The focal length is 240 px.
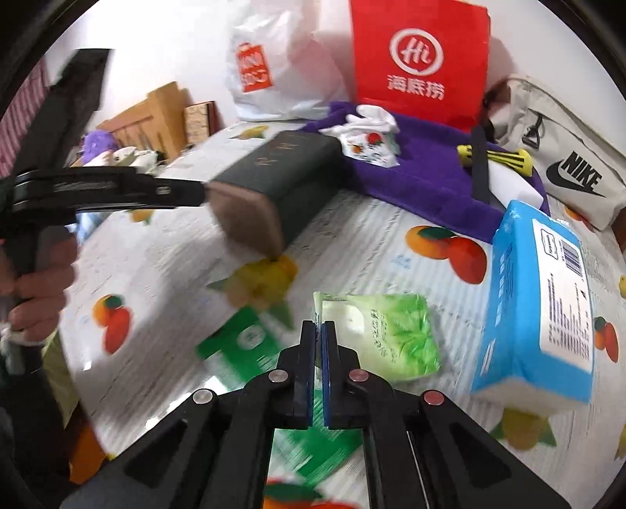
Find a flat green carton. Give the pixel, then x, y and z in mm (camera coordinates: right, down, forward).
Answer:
(243, 345), at (-52, 55, 156)

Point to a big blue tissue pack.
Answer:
(544, 298)

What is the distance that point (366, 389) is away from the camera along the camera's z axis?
0.228ft

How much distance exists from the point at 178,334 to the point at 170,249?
104 millimetres

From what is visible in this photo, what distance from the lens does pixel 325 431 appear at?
0.118m

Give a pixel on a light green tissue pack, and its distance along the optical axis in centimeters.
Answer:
(391, 337), 13.3 centimeters

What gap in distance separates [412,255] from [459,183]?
0.146 meters

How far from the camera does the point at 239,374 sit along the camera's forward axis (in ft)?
0.471

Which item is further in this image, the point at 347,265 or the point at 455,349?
the point at 347,265

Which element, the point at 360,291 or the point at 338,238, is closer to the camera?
the point at 360,291

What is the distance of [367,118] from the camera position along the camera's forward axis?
1.002 ft

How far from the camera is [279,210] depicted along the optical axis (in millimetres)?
174

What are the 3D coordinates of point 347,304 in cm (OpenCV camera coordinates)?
(1.7, 2.3, 14.3)

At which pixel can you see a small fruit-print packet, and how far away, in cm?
[370, 151], 27.0 cm

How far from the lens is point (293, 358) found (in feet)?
0.302

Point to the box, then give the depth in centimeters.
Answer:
(282, 184), 17.1 centimeters

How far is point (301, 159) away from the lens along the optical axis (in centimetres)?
18.8

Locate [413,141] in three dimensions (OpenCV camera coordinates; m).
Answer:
(0.151, -0.198, 0.323)

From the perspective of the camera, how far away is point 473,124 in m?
0.281

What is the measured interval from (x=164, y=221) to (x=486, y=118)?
1.713 ft

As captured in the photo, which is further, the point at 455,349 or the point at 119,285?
the point at 119,285

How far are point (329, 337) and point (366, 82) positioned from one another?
0.431 metres
